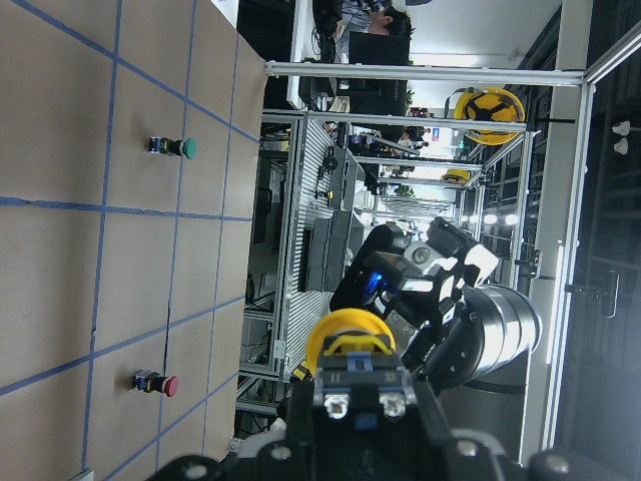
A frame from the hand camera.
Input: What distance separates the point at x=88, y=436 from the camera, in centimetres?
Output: Roughly 76.4 cm.
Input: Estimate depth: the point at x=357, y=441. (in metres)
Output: Close to 0.120 m.
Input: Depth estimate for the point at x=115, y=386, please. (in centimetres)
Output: 82.5 cm.
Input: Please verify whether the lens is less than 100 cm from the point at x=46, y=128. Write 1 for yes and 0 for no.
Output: 1
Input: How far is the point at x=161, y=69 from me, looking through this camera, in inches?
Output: About 34.1 in.
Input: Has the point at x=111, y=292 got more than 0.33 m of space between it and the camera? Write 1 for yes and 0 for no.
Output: 1
